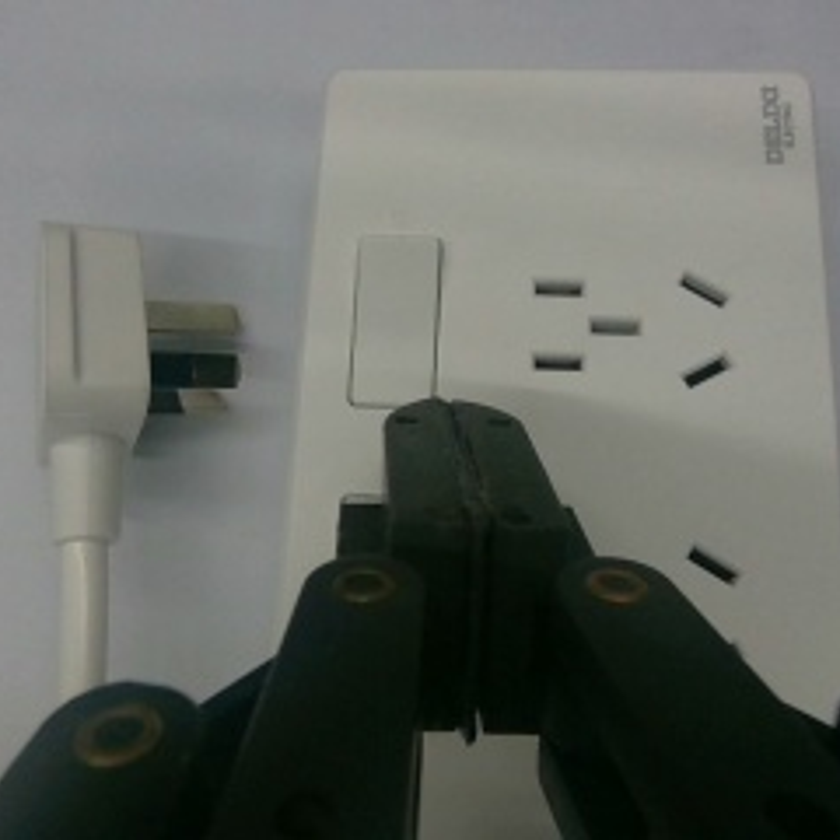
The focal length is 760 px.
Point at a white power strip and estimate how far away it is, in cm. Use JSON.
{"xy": [568, 264], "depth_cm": 12.6}
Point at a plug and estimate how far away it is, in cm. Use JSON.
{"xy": [117, 379], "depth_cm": 11.8}
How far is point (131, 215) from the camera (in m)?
0.160
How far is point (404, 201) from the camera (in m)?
0.131
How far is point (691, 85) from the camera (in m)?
0.132
